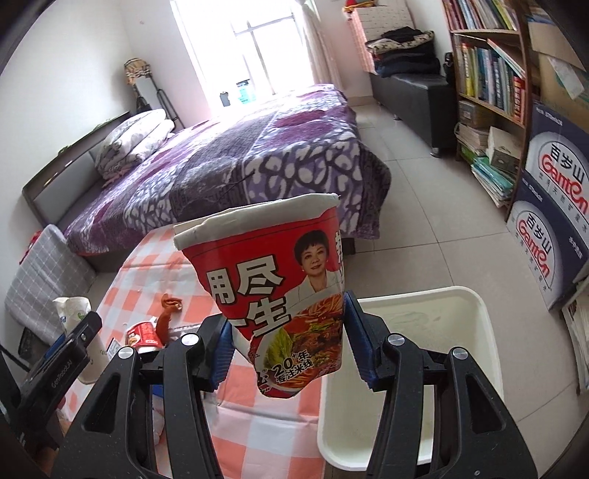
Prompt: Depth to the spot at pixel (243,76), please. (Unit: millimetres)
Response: Around 2046 mm.

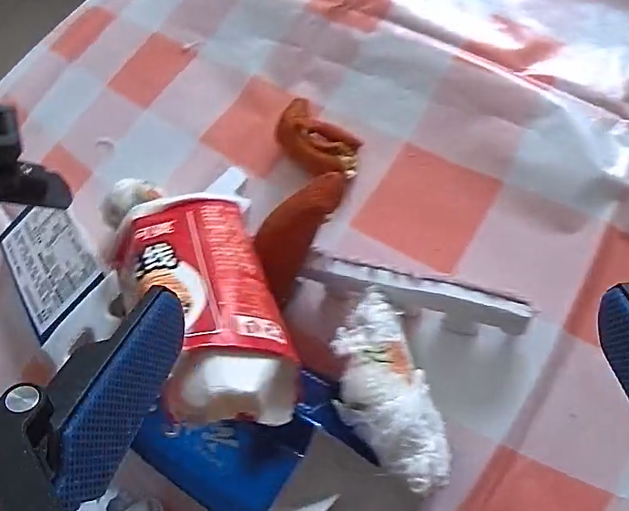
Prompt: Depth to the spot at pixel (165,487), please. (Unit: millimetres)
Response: Around 221 mm.

